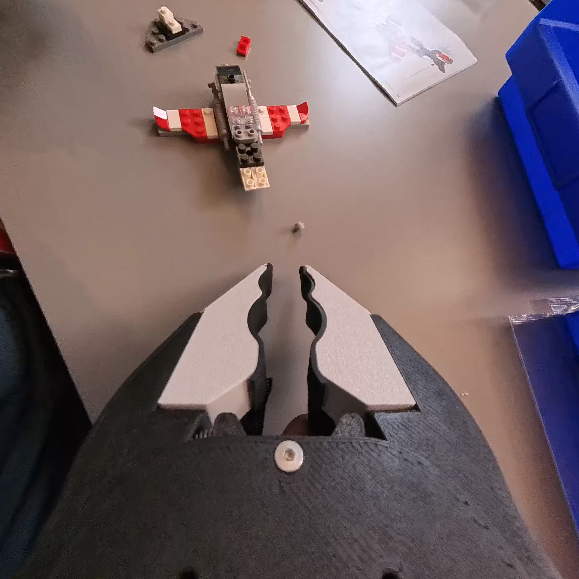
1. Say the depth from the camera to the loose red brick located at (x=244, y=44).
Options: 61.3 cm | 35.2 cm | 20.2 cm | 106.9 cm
20.2 cm
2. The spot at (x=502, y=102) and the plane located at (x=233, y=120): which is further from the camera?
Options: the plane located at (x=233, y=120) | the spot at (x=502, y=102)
the spot at (x=502, y=102)
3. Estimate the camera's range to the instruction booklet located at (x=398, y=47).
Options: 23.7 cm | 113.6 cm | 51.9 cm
23.7 cm
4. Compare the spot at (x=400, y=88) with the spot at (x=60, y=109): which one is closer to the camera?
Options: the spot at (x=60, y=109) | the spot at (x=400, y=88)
the spot at (x=60, y=109)
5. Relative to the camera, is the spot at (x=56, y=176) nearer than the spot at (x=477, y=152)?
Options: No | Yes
Yes
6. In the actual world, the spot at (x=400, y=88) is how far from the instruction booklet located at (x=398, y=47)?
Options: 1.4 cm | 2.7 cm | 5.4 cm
5.4 cm
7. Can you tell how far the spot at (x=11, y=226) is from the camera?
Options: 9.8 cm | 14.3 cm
14.3 cm
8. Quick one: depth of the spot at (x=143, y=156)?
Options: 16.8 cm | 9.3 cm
16.8 cm
